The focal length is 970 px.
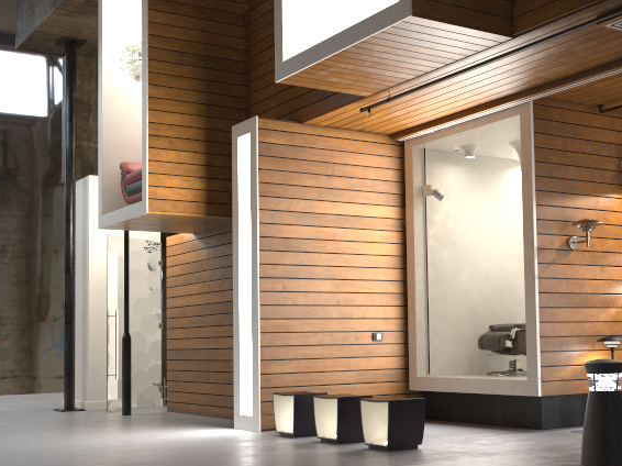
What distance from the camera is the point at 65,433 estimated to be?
9.84m

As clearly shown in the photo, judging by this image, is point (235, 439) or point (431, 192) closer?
point (235, 439)

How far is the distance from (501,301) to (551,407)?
2.19 m

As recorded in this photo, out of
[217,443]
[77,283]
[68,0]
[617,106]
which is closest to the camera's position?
[217,443]

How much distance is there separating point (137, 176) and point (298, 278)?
2.41m

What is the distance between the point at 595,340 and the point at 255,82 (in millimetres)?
4655

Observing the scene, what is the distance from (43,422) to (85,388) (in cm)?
219

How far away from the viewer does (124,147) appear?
1184 cm

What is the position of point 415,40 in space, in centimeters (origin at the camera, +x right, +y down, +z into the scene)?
(78, -143, 724)

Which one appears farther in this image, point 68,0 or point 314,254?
point 68,0

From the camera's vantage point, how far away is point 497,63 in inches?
307

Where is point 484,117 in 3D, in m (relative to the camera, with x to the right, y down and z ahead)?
(1.68, -1.13, 9.39)

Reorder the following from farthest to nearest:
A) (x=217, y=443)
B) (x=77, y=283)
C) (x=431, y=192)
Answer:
(x=77, y=283) > (x=431, y=192) > (x=217, y=443)

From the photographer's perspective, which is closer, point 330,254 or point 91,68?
point 330,254

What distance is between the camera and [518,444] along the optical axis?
7572mm

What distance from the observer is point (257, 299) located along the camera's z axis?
9.53 m

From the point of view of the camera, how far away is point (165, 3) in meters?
10.7

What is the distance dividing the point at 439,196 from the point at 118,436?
13.2 feet

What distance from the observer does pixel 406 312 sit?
10.4 meters

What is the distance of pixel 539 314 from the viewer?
8.61 meters

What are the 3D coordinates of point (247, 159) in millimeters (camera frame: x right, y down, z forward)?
(-620, -725, 9868)

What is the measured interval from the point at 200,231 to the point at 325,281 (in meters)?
2.61

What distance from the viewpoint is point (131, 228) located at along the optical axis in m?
11.6
